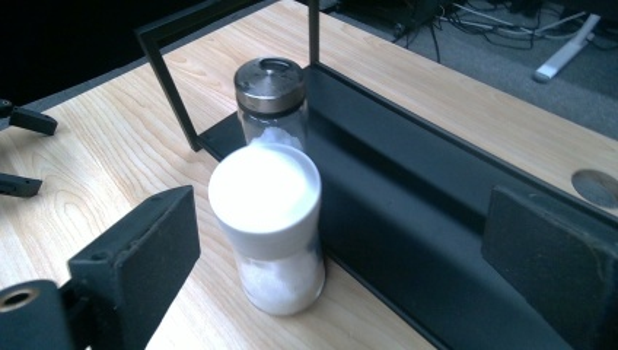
Planning a pinch grasp: is the white jar located at (270, 225) narrower than the 0.08 meters finger gap? (yes/no) -> Yes
What depth does the camera see the metal-lidded jar located at (270, 102) at? Reply in plain English. -> Depth: 0.236 meters.
